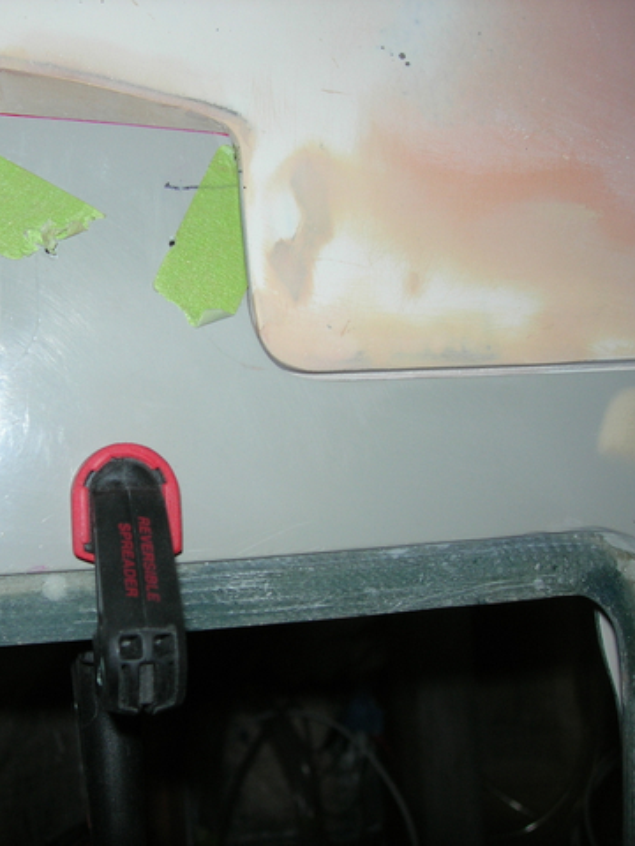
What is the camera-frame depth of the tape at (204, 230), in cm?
50.0
